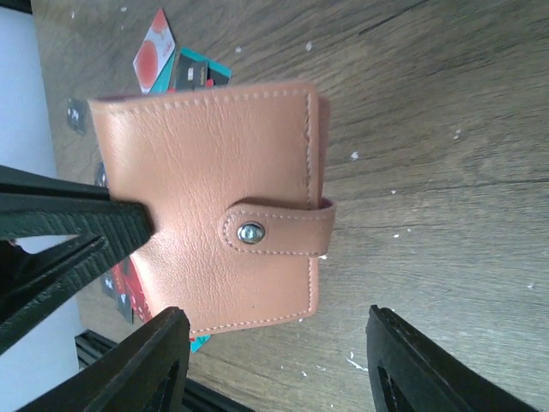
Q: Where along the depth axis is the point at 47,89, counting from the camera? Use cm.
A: 66.5cm.
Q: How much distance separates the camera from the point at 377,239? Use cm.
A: 21.8cm.
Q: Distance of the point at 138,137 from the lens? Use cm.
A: 10.8cm.
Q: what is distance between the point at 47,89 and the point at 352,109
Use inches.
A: 27.4in.
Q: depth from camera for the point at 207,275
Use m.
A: 0.139m.
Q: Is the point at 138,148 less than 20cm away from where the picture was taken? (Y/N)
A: Y.
